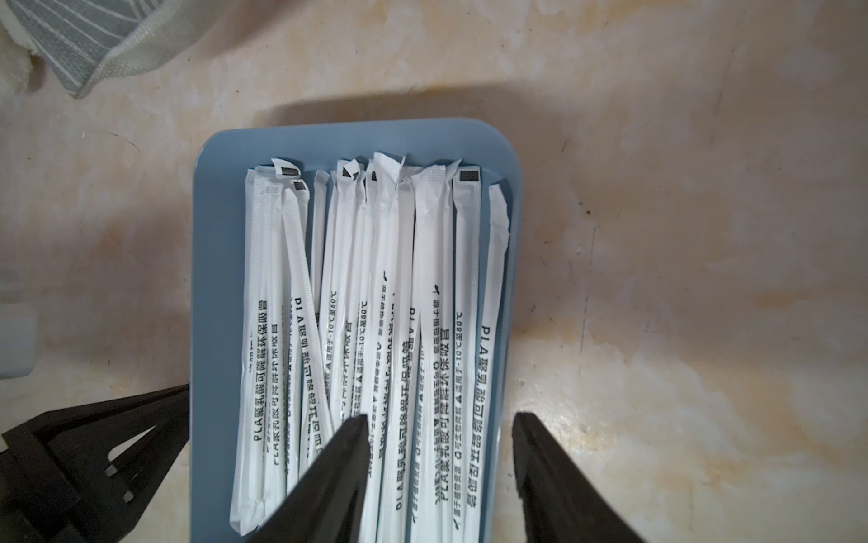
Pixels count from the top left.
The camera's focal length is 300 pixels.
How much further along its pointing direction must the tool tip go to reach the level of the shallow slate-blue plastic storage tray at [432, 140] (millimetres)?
Approximately 97 millimetres.
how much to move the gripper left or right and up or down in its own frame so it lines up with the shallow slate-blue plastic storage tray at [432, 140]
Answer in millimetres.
Left 3 millimetres and up 73 millimetres.
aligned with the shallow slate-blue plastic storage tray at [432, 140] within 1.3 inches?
No.
